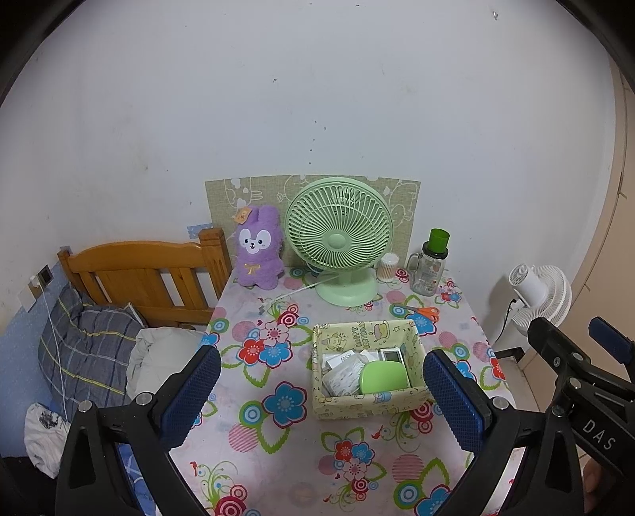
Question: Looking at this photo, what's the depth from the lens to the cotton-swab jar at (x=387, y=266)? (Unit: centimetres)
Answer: Roughly 66.4 centimetres.

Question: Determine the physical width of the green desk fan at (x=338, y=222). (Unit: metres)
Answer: Roughly 0.212 metres.

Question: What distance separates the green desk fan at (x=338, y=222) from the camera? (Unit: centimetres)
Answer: Roughly 43.4 centimetres.

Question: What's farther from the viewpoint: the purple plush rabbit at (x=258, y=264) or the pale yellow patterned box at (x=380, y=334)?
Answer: The purple plush rabbit.

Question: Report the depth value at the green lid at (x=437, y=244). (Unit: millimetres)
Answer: Roughly 557 millimetres.

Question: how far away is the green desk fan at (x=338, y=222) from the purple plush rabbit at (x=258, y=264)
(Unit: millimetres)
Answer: Roughly 281 millimetres.

